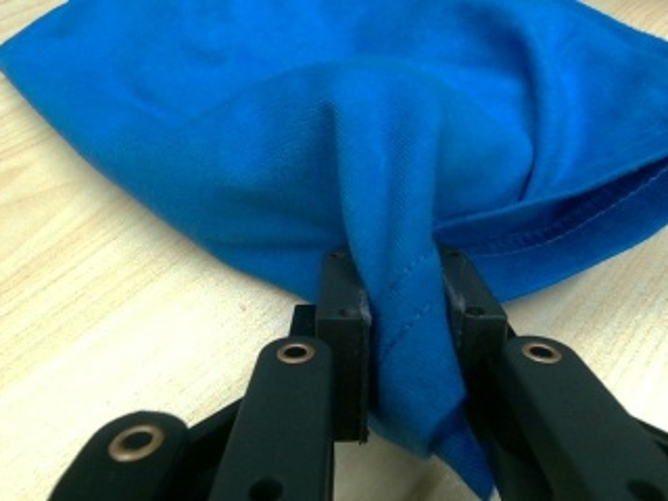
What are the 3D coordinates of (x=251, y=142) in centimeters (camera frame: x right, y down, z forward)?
(-1.8, -2.3, 9.9)

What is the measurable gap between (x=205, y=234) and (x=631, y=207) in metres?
0.101

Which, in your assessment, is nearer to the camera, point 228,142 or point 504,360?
point 504,360

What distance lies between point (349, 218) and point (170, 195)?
0.043m

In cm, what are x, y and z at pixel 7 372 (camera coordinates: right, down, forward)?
(-8.1, 3.0, 11.4)

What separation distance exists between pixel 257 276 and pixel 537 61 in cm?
11.0

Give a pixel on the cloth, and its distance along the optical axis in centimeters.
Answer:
(399,188), 9.2 centimeters

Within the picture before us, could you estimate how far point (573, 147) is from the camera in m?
0.121

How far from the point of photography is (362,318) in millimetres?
74

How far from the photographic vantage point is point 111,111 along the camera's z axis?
140mm

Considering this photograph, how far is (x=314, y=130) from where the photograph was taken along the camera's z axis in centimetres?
9.5

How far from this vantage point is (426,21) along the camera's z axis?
0.164m

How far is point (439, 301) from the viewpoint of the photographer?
8.0 centimetres

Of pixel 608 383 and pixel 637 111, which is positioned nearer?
pixel 608 383

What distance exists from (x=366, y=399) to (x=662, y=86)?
135 mm

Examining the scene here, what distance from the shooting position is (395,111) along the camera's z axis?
0.312 feet

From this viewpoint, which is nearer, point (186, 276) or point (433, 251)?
point (433, 251)

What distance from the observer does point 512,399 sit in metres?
0.062
